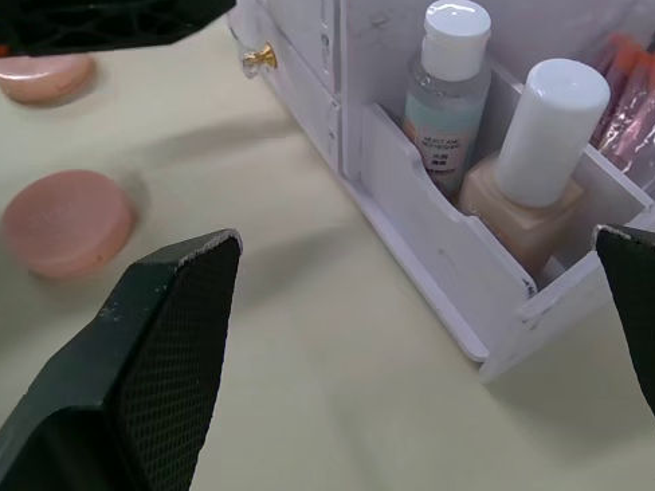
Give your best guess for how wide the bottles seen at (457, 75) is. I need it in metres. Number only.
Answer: 0.028
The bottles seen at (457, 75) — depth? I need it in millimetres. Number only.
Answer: 180
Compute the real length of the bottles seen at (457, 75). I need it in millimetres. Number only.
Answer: 66
